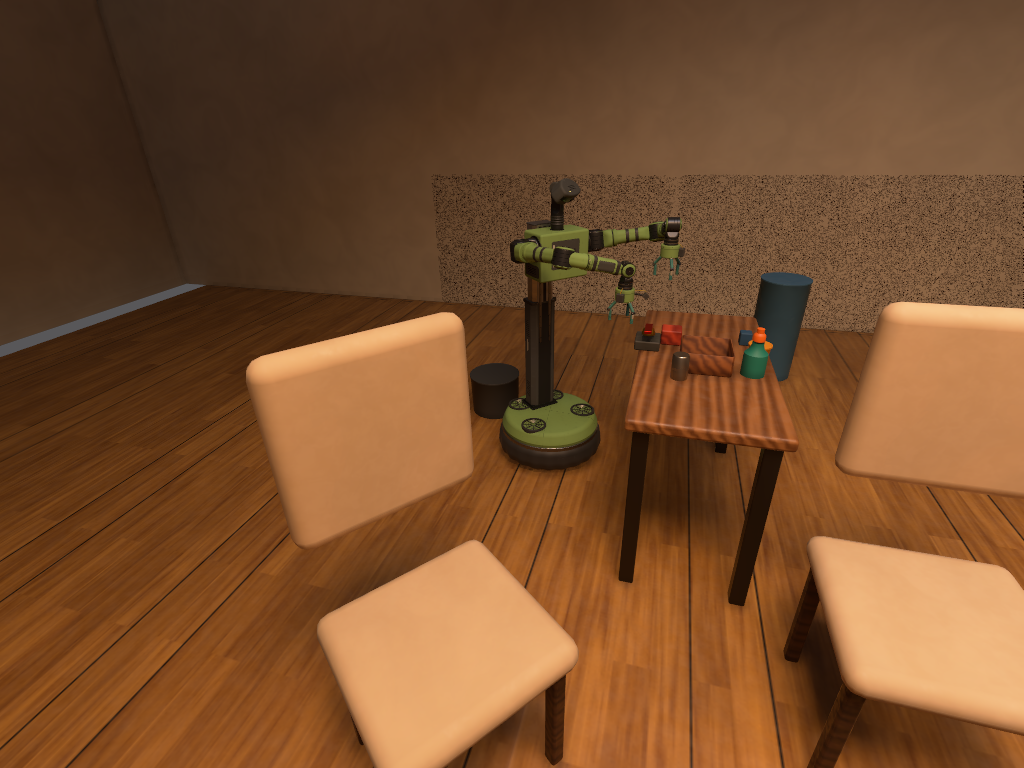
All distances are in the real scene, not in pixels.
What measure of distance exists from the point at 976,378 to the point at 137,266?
7.244m

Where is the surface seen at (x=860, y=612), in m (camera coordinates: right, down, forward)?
(0.924, 0.606, 1.363)

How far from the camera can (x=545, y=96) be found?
4.401 meters

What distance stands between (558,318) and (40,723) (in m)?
4.271

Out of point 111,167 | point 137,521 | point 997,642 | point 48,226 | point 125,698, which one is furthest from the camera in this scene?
point 111,167

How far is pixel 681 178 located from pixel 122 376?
15.911 feet

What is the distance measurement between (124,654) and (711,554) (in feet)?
7.735

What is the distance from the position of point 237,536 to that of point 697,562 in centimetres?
212.0

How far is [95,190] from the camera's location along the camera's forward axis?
17.602 ft

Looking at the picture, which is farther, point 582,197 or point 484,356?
point 582,197

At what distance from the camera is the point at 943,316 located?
1231 mm

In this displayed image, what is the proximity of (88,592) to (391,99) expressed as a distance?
4438 millimetres

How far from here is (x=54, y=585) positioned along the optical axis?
2.204 meters

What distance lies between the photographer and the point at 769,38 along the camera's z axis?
3.805m

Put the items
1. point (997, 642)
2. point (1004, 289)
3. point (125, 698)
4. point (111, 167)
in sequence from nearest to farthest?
point (997, 642)
point (125, 698)
point (1004, 289)
point (111, 167)

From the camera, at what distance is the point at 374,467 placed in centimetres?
127.5

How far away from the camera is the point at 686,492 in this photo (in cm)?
264.7

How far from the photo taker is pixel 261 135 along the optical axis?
5.314 m

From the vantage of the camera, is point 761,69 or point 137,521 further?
point 761,69

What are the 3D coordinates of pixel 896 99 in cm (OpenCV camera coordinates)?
(280.6, -207.7, 375.1)

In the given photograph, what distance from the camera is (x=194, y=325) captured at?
16.755ft

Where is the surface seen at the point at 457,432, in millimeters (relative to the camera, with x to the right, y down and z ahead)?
(-148, 132, 1394)

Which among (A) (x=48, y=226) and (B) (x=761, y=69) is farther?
(A) (x=48, y=226)
